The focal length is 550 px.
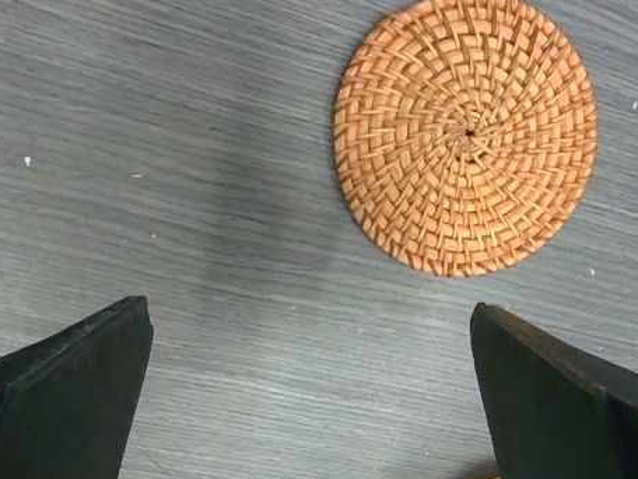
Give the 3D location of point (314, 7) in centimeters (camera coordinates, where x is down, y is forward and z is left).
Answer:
(-8.3, 19.6, 0.2)

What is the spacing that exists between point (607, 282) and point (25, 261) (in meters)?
0.23

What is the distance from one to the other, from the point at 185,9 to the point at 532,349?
0.16 m

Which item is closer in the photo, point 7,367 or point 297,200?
point 7,367

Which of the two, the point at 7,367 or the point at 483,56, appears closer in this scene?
the point at 7,367

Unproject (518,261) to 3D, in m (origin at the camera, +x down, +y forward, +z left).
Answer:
(0.009, 0.219, -0.080)

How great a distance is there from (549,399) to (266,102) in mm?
140

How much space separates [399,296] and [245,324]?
0.202 ft

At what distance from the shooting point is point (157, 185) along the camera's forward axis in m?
0.20

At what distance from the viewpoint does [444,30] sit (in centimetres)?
20.0

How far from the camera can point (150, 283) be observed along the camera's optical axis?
0.20 metres

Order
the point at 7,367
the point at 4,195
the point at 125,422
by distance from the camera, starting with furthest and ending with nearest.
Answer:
the point at 4,195 → the point at 125,422 → the point at 7,367

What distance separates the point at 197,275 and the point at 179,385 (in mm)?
44

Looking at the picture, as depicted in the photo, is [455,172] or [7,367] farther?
[455,172]

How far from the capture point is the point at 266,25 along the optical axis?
0.19 metres

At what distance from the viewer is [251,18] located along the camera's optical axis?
0.19m

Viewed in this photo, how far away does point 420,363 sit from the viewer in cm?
22.4

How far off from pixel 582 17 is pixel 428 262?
0.11 metres

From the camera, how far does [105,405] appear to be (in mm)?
116

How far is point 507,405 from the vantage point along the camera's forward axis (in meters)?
0.12

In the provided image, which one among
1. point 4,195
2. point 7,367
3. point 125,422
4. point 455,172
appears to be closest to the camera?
point 7,367

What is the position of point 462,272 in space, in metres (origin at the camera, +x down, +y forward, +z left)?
(0.013, 0.215, -0.056)

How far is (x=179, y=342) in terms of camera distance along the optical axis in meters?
0.21
